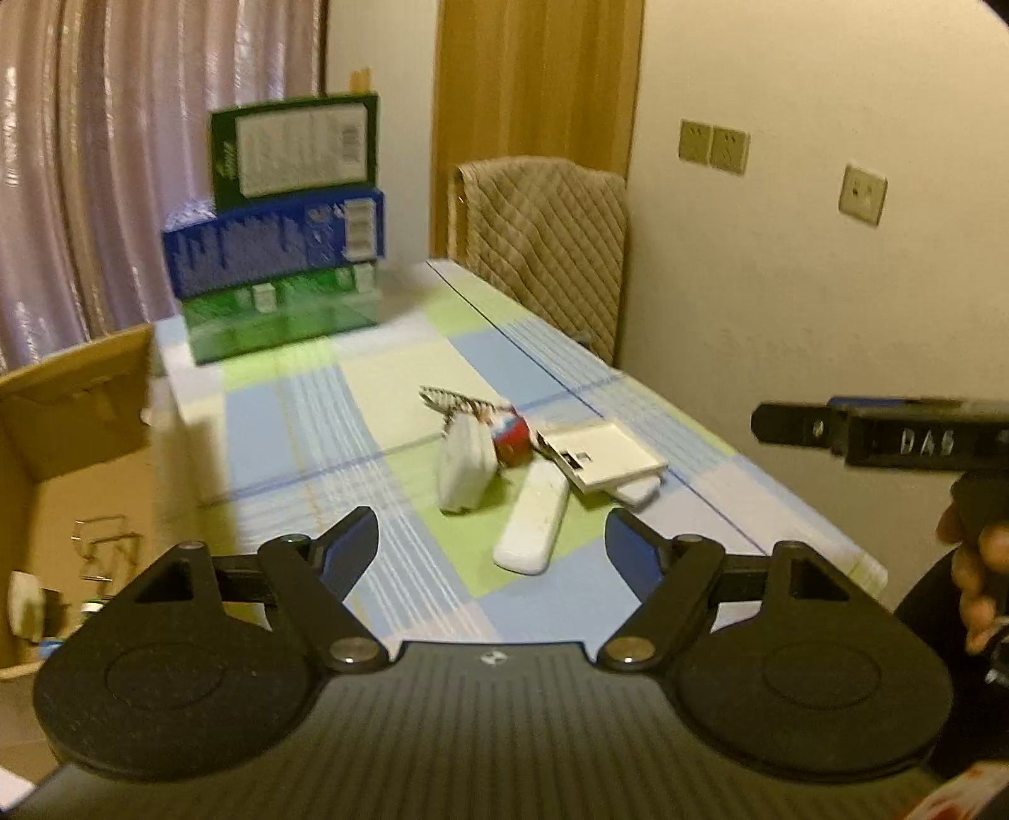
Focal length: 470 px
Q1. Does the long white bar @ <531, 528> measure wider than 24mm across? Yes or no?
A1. yes

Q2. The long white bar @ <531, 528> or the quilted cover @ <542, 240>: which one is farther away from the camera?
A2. The more distant is the quilted cover.

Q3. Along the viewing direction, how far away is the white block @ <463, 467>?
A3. 343mm, roughly.

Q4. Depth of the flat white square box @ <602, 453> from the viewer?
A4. 412mm.

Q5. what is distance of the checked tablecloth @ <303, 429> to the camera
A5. 446mm.

